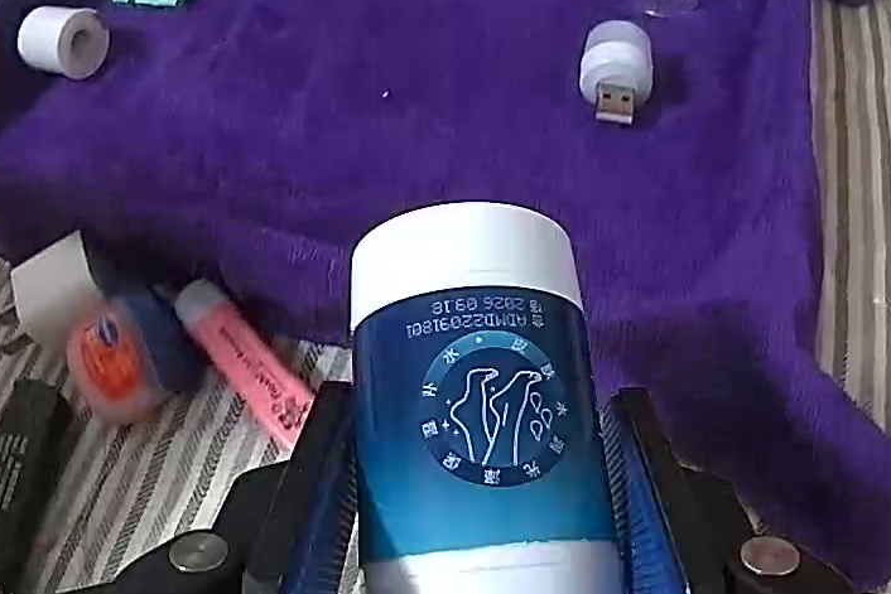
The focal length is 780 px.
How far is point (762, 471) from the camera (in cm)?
16.4
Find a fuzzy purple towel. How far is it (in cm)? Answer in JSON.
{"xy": [375, 48], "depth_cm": 28.4}
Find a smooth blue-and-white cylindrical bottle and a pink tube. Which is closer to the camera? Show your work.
Smooth blue-and-white cylindrical bottle: pixel (486, 539), depth ~ 8.8 cm
Pink tube: pixel (277, 396), depth ~ 19.2 cm
Depths: 8.8 < 19.2
Closer to the camera: smooth blue-and-white cylindrical bottle
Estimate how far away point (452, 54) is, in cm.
27.8
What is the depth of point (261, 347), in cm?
20.1
